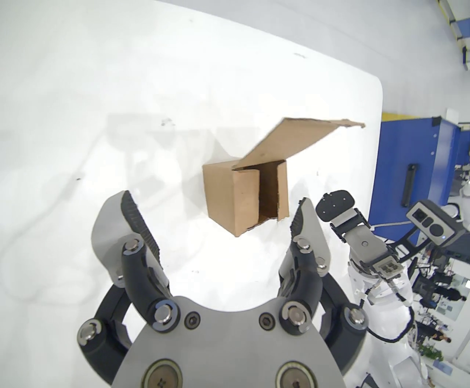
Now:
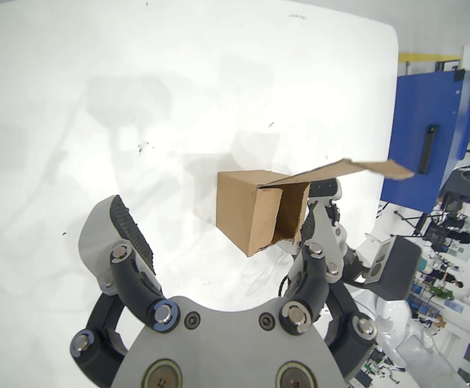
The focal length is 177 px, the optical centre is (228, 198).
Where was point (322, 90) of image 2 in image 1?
[315, 116]
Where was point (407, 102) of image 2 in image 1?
[390, 144]
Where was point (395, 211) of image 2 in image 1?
hidden
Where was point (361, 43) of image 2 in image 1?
[350, 87]
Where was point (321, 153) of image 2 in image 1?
[313, 169]
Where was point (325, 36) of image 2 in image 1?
[320, 74]
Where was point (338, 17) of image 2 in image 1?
[332, 62]
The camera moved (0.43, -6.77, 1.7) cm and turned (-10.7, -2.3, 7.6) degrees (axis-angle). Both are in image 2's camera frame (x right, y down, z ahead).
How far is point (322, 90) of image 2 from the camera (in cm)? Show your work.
In image 1: (315, 116)
Lens distortion: small
With the camera's turn undone = (315, 116) rotated by (10.7, 2.3, -7.6) degrees = (320, 56)
Parallax in y = 56 − 90 = -34 px
Pixels from centre = 56 − 198 = -142 px
Depth = (focal length × move down − pixels from centre × move ahead) / parallax = (177 × (-6.77) − (-142) × 1.7) / (-34) = (-1198.29 − (-241.4)) / (-34) = -956.89 / (-34) = 28.1 cm
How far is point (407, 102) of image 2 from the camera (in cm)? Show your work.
In image 1: (390, 144)
Lens distortion: too large to triangulate
Depth by eye ≈ 45.2 cm
